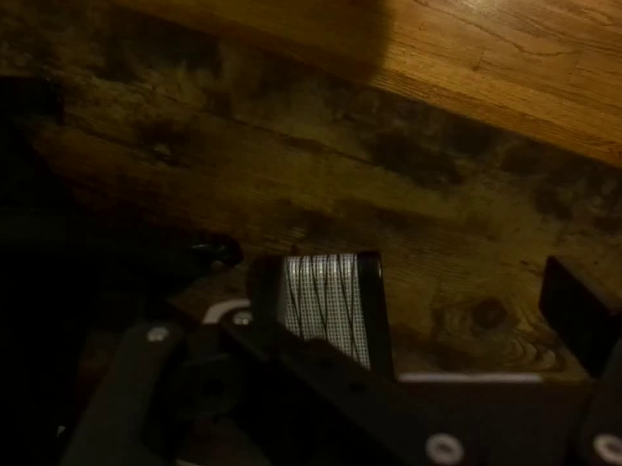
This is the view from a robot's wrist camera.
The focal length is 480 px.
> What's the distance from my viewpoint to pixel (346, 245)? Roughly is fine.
35 centimeters
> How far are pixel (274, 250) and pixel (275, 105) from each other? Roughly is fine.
11 centimeters
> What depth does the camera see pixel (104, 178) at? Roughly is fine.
35 centimeters
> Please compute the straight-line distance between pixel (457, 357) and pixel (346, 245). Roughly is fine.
13 centimeters
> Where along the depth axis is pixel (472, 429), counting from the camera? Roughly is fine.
7 centimeters
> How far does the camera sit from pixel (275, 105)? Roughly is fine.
33 centimeters
